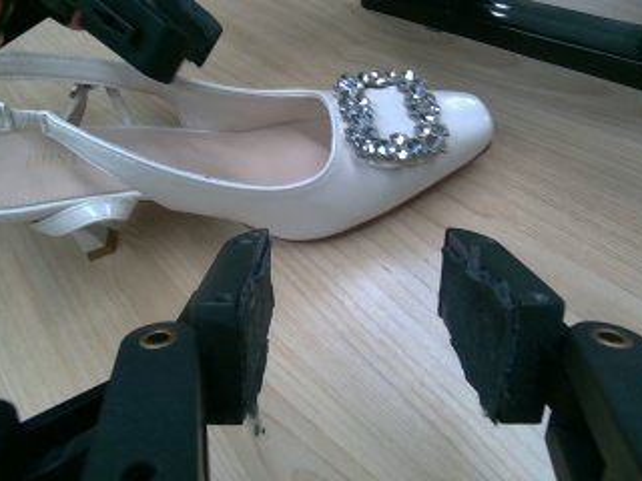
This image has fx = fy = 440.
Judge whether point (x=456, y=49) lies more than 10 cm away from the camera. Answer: yes
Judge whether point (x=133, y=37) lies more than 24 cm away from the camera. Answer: no
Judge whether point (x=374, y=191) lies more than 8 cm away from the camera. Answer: yes
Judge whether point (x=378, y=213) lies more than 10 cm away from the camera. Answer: yes
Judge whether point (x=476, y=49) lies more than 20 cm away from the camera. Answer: yes
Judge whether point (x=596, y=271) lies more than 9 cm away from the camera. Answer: yes
